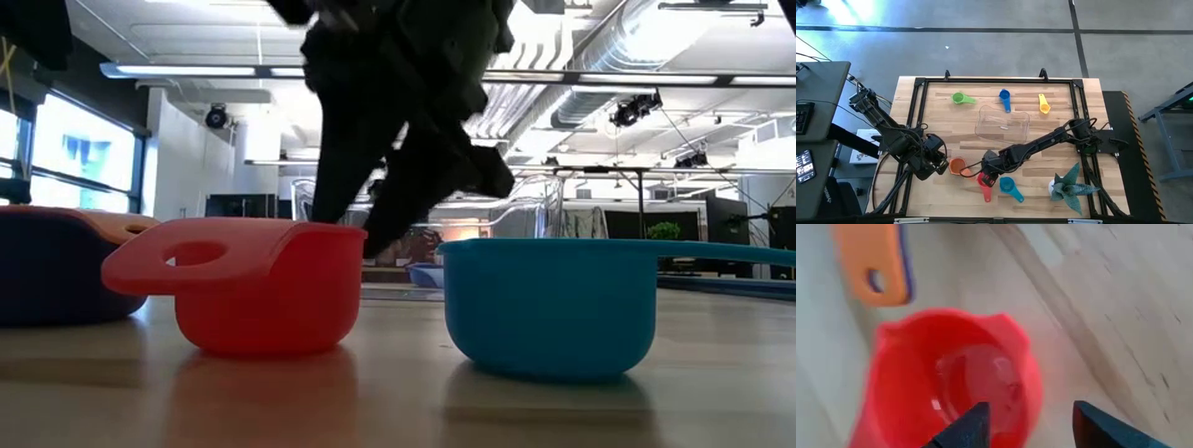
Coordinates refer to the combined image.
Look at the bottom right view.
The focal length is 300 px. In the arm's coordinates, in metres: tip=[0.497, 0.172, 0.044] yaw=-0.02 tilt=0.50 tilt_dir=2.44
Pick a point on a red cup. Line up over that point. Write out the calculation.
Red cup: pixel (947, 394)
Spot straight below the gripper: (1036, 413)
Error right in the picture ≈ -0.059 m
Error up in the picture ≈ -0.001 m
Picture right, in the arm's axes = (cos(yaw), sin(yaw)) = (cos(-0.02), sin(-0.02)) = (1.000, -0.020)
Picture up, in the arm's axes = (-sin(yaw), cos(yaw)) = (0.020, 1.000)
Move = error right × picture right + error up × picture up = -0.059 × (1.000, -0.020) + (-0.001) × (0.020, 1.000) = (-0.059, 0.000) m
Target = tip + move = (0.497, 0.172) + (-0.059, 0.000) = (0.438, 0.172) m
Length of the move = √((-0.059)² + 0.000²) = 0.059 m
Lined up already (within 0.02 m)? 0.059 ≥ 0.02, so no
